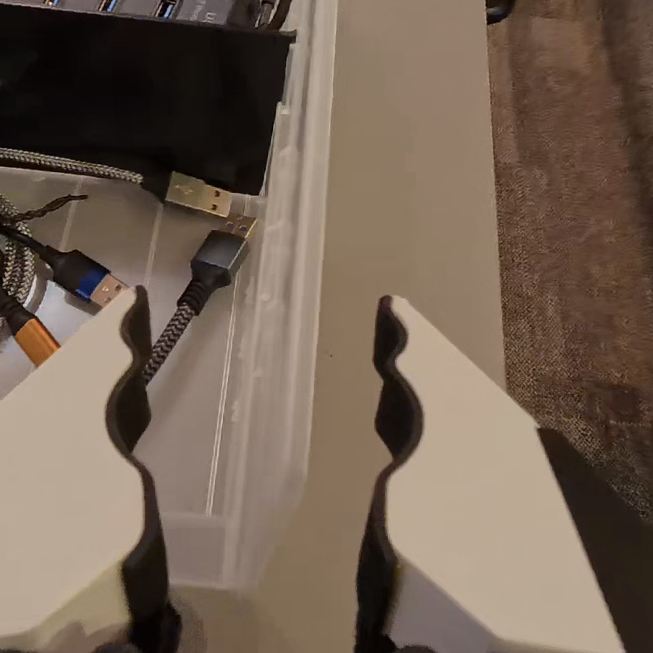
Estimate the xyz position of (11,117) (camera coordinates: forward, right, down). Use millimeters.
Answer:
(200, -115, -75)

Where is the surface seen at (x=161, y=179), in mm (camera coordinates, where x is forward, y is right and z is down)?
(220, -65, -56)

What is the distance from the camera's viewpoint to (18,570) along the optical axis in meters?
0.064

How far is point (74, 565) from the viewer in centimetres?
6.5

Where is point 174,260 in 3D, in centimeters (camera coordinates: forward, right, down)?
(22.3, -6.1, -2.5)

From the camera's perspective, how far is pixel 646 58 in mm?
1579

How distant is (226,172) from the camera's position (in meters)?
0.221

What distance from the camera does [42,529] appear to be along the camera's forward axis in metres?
0.069

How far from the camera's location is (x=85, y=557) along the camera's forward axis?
2.59 inches

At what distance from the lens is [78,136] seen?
0.210m

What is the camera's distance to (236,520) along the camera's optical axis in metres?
0.144

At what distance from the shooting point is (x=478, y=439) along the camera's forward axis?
9.1cm
